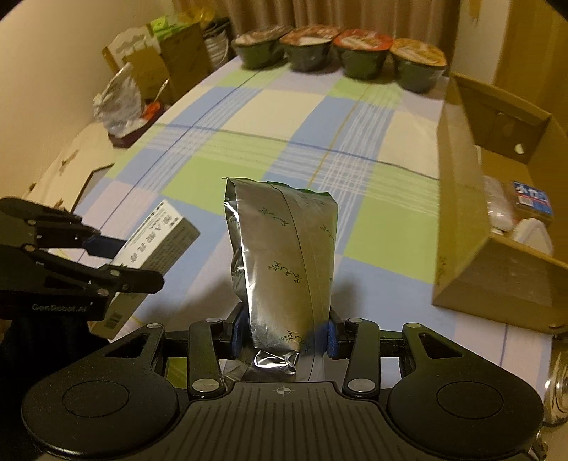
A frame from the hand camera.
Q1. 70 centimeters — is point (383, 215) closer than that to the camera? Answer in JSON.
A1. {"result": true}

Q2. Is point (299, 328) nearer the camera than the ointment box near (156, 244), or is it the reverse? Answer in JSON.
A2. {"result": "point (299, 328)"}

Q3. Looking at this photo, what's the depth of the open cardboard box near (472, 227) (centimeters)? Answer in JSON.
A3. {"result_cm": 15.2}

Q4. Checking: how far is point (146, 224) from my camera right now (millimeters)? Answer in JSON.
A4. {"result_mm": 190}

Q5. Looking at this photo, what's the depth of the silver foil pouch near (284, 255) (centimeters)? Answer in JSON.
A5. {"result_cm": 10.5}

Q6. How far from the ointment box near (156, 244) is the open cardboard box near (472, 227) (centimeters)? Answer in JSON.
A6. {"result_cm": 22.5}

